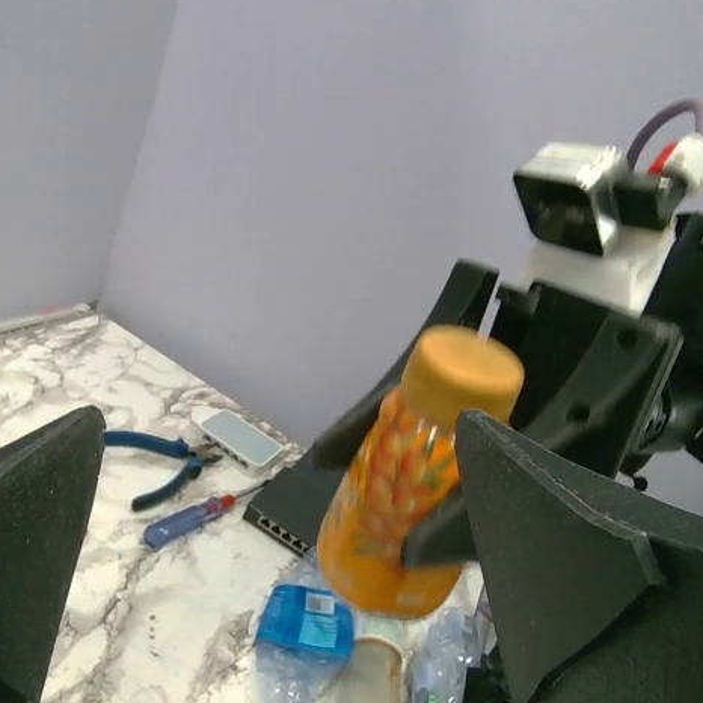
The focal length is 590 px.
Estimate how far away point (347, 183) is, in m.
0.785
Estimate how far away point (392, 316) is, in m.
0.802
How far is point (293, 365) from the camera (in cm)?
88.8
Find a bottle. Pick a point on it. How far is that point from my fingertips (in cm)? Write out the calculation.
Where the fingertips would meet: pixel (278, 423), depth ≈ 14.9 cm
Bottle: pixel (402, 472), depth ≈ 20.6 cm
Forward = object depth - fingertip depth = 20.6 - 14.9 = 5.7 cm
Right of the fingertips ≈ 4.0 cm
Down from the fingertips ≈ 2.5 cm
Distance = √(forward² + right² + down²) = √(5.7² + 4.0² + 2.5²) = 7.4 cm
